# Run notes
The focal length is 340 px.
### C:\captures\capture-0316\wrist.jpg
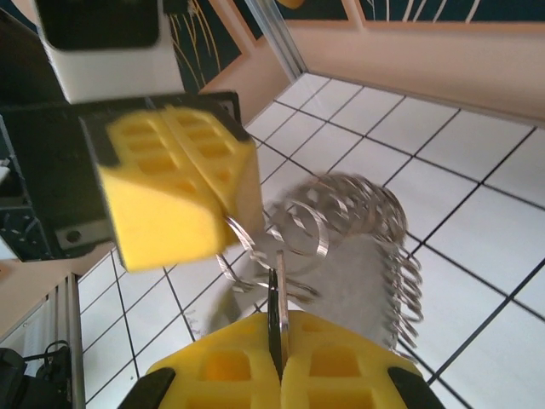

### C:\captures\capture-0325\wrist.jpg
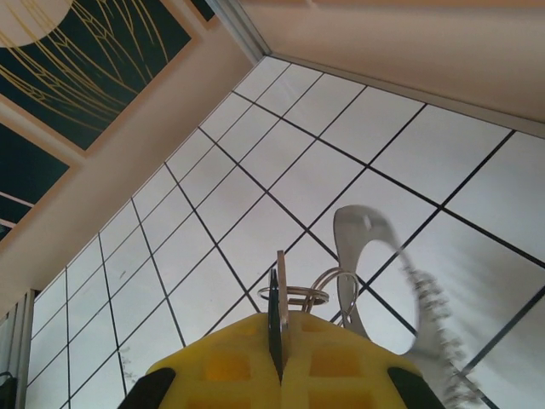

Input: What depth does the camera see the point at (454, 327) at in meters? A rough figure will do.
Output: 0.26 meters
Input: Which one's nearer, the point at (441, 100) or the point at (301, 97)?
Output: the point at (441, 100)
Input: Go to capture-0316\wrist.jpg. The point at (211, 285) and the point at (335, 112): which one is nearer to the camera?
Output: the point at (211, 285)
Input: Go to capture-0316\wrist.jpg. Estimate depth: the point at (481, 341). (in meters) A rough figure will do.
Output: 0.30 meters
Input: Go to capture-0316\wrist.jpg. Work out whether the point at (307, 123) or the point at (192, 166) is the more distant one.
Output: the point at (307, 123)
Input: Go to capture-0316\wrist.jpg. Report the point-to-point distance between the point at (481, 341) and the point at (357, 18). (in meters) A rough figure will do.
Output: 0.50 meters
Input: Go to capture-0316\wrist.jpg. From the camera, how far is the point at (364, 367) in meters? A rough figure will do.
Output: 0.06 meters
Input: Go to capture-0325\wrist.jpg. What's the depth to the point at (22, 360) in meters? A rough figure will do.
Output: 0.59 meters
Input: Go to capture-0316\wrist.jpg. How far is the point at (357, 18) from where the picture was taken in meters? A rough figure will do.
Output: 0.55 meters
